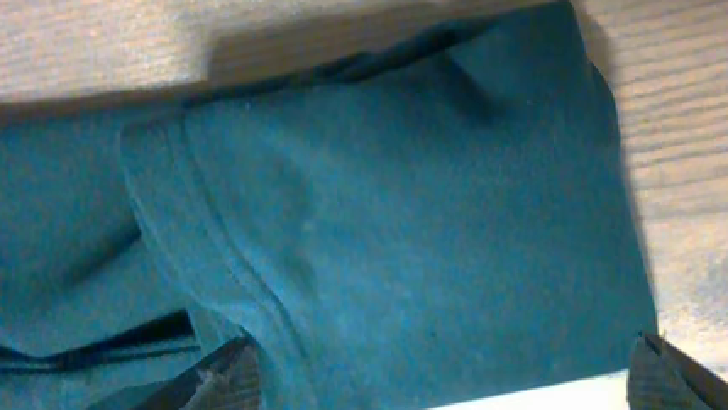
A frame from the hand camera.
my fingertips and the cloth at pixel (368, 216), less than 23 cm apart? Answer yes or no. Yes.
